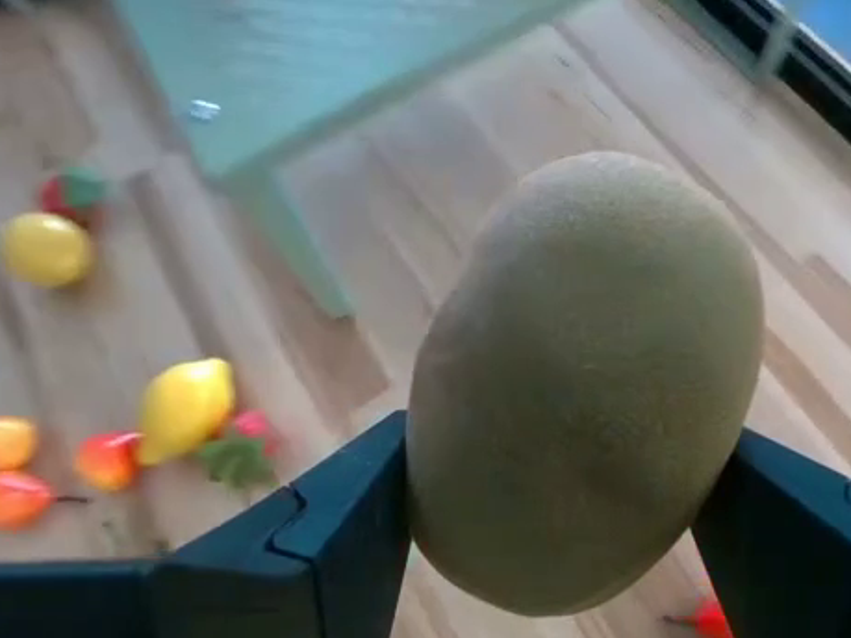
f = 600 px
the green fruit seen at x=588, y=370 observed depth - 3 in
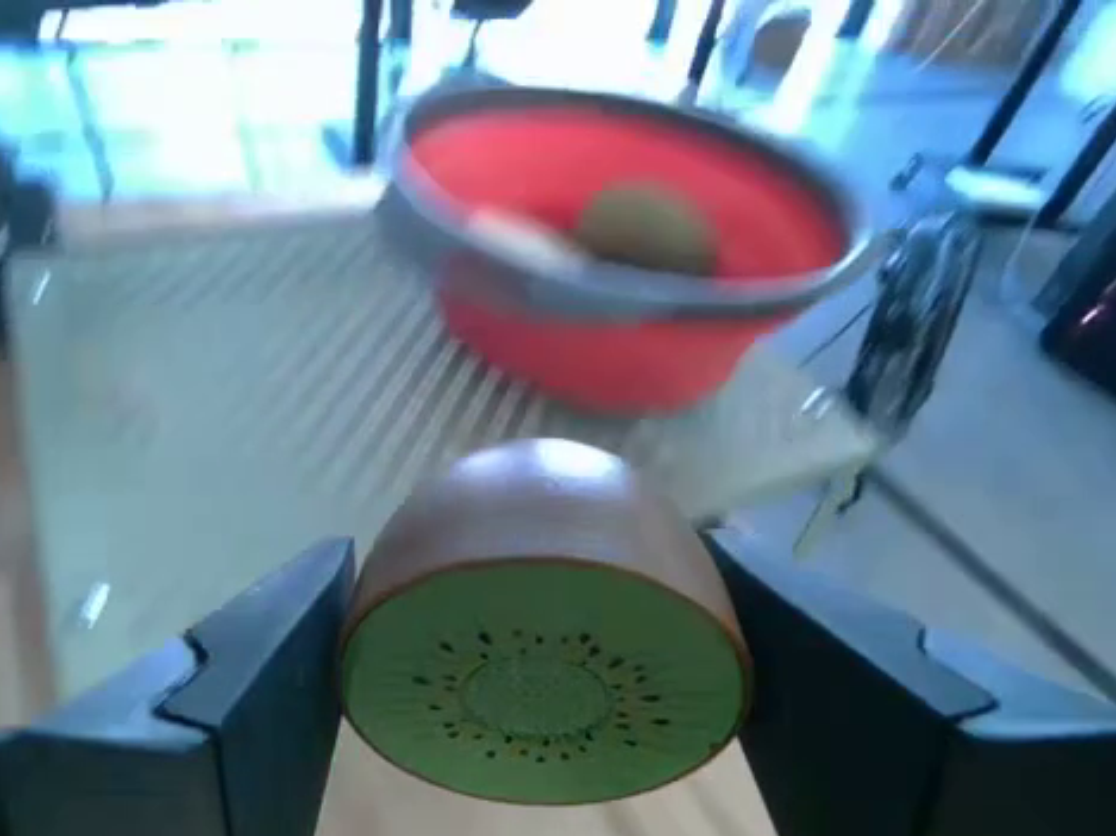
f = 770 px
the halved kiwi seen at x=548, y=689 observed depth - 3 in
